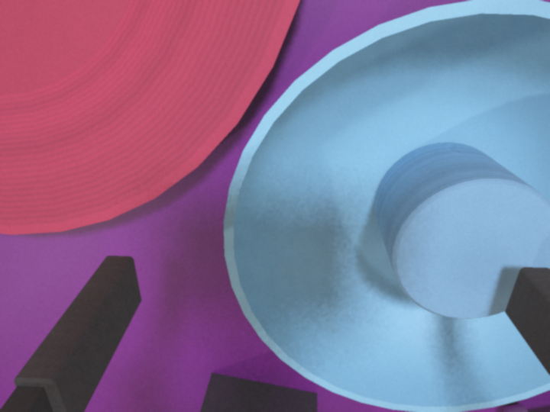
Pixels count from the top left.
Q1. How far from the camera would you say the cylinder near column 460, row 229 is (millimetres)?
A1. Around 104 millimetres.

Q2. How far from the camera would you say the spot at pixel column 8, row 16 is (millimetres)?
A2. Around 129 millimetres.

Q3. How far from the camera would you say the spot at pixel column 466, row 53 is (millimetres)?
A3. Around 109 millimetres.

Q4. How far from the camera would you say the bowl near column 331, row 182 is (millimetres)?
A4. Around 142 millimetres.

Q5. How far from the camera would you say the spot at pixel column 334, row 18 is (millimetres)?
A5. Around 124 millimetres.

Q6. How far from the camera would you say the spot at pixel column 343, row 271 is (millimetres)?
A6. Around 156 millimetres.

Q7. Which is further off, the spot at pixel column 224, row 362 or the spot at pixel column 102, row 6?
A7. That would be the spot at pixel column 224, row 362.

